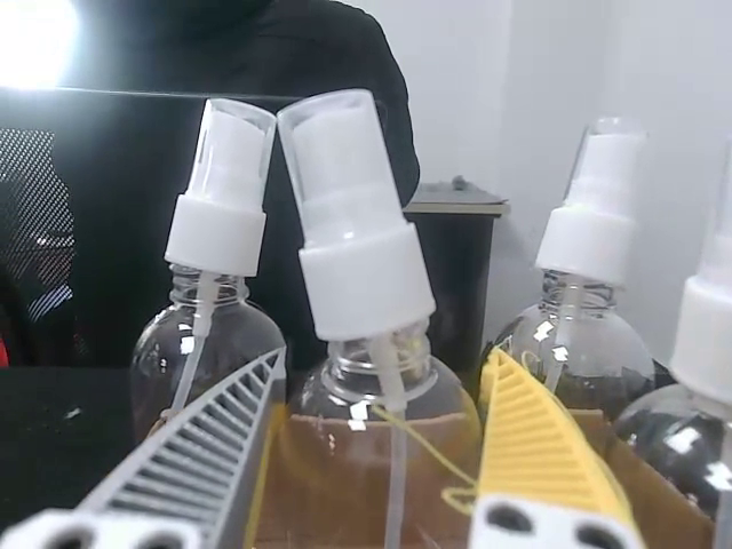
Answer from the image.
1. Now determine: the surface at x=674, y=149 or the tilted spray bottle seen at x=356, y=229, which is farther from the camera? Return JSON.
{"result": "surface at x=674, y=149"}
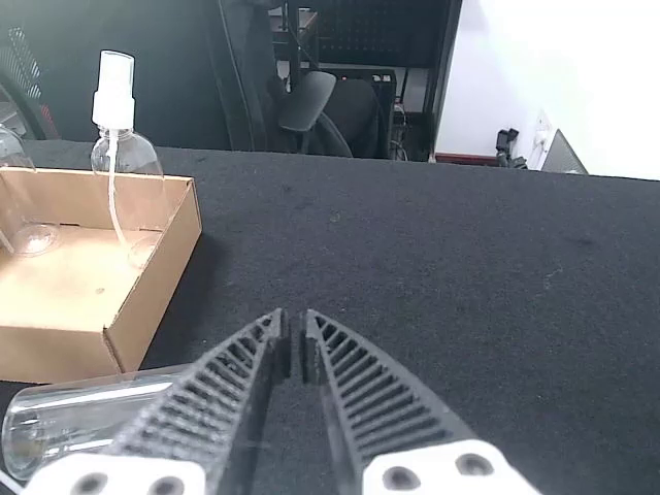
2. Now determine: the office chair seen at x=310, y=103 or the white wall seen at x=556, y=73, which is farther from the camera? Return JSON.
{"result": "white wall"}
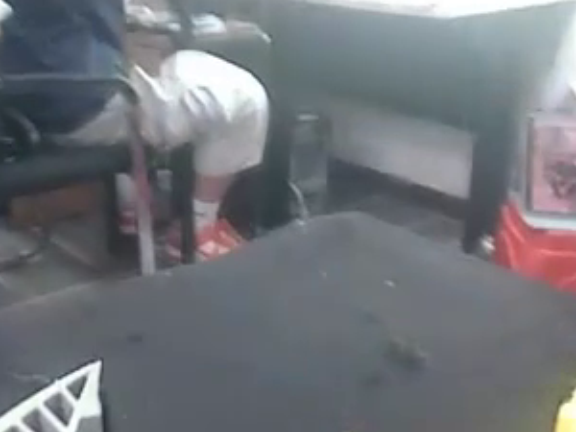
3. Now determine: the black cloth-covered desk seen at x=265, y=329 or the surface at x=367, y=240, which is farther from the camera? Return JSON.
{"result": "surface at x=367, y=240"}
